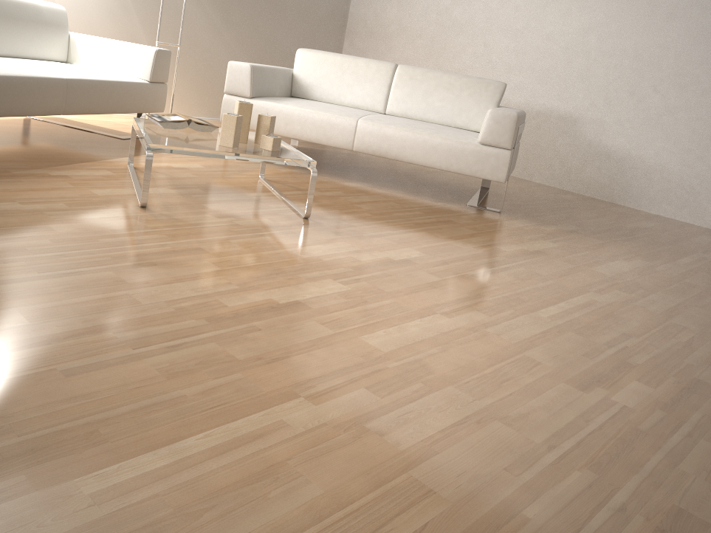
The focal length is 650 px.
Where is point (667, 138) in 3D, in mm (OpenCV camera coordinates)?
(2222, -910, 4554)

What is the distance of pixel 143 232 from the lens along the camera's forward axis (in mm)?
2204

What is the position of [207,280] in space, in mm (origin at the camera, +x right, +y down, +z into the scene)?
(-428, 37, 1888)

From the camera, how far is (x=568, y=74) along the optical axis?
495cm

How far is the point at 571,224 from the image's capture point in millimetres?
3714

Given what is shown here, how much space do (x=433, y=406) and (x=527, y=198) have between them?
317 centimetres

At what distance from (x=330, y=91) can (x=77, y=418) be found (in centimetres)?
345

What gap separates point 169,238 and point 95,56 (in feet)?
7.22

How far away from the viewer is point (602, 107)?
4.81 metres

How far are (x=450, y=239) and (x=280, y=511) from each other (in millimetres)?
1967

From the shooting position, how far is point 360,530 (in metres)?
1.04

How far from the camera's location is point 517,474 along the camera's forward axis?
49.3 inches

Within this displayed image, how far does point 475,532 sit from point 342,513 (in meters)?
0.21

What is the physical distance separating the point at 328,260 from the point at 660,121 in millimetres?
3389

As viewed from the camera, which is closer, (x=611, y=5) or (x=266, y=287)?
(x=266, y=287)

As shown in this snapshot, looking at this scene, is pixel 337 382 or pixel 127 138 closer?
pixel 337 382

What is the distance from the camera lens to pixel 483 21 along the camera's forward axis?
5.36 meters

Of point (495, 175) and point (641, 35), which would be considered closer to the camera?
point (495, 175)

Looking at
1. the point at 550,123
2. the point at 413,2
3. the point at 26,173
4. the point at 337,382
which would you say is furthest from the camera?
the point at 413,2

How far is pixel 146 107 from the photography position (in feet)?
12.3

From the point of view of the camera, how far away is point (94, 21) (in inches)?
178

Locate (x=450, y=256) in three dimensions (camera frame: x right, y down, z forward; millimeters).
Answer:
(376, -42, 2600)

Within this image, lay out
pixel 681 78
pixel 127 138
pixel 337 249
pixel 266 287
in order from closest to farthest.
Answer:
pixel 266 287 < pixel 337 249 < pixel 127 138 < pixel 681 78
